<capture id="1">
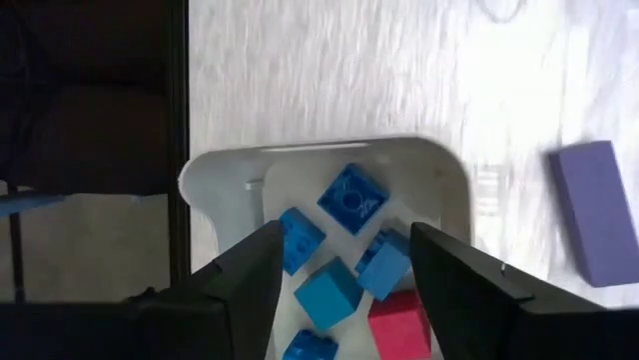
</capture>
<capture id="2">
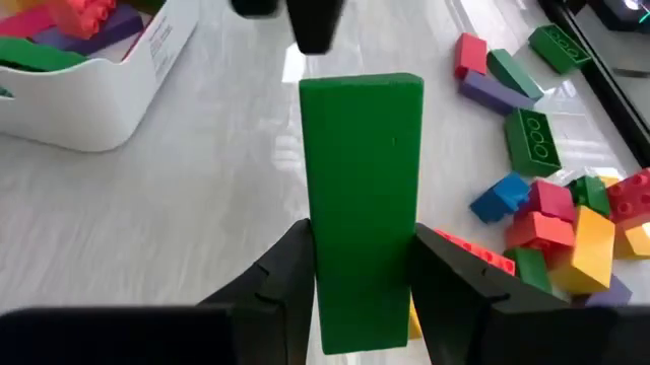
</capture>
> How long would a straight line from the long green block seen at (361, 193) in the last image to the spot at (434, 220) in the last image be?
19.5 cm
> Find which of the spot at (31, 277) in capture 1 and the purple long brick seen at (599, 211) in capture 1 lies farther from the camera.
the spot at (31, 277) in capture 1
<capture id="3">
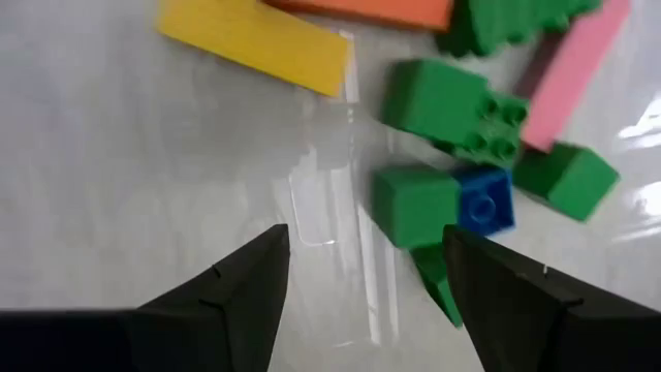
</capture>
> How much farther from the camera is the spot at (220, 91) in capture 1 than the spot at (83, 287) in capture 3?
8.7 cm
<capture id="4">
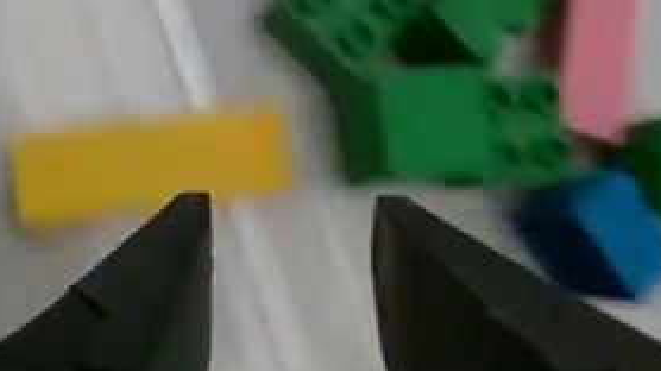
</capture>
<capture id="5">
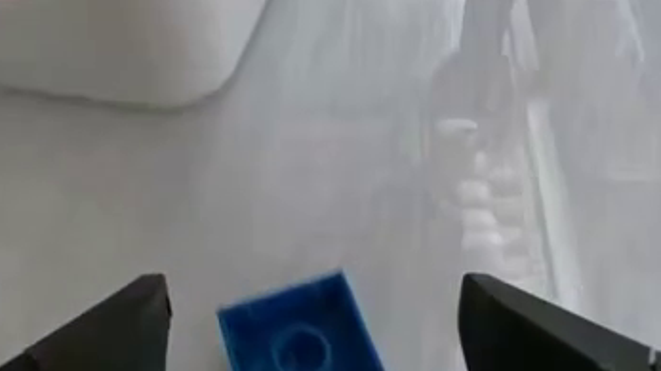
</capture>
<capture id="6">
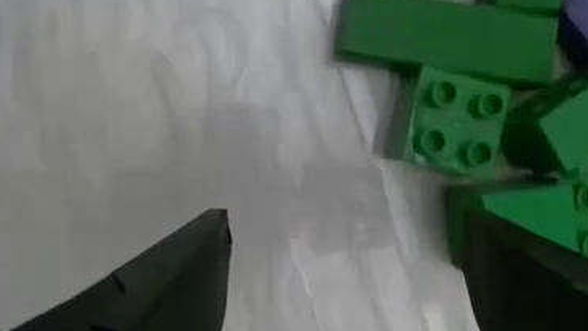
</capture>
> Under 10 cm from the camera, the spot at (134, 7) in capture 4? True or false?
false
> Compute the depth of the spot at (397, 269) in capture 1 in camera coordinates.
18.0 cm
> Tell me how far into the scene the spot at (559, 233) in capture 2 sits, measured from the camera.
24.4 cm
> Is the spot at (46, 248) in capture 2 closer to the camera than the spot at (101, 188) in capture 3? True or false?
false
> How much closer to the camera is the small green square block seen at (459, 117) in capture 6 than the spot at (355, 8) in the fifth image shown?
8.0 cm
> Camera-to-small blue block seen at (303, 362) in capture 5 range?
14.6 cm
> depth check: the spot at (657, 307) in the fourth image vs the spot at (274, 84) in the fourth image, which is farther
the spot at (657, 307) in the fourth image
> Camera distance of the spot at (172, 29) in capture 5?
18.6 cm
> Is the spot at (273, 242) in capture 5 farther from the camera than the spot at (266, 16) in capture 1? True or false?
false
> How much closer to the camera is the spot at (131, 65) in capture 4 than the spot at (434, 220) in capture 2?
5.3 cm
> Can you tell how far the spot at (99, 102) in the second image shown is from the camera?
19.5 cm
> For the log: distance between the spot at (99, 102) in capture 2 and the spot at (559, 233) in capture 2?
32.4 cm
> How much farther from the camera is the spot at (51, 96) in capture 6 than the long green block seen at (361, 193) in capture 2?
8.6 cm
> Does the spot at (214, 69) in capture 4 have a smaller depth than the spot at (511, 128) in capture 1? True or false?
false
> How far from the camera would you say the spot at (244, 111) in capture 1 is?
24.0 cm
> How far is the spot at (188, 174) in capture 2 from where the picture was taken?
23.8 cm
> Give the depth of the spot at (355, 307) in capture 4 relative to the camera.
23.0 cm
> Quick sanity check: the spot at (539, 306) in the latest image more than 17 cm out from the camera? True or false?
false
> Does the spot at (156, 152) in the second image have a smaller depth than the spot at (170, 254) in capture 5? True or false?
false
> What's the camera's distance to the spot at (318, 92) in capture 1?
22.2 cm
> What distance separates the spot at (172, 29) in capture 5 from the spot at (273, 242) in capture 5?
7.2 cm
